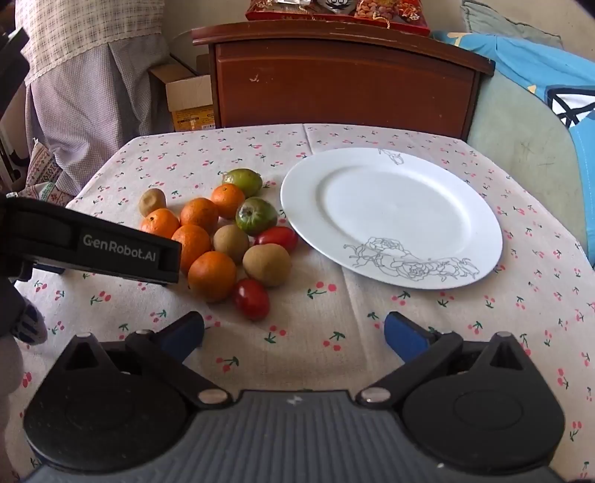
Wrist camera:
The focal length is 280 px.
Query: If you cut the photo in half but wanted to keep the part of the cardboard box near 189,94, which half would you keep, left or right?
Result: left
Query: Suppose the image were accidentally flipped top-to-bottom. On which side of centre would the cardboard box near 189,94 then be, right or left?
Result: left
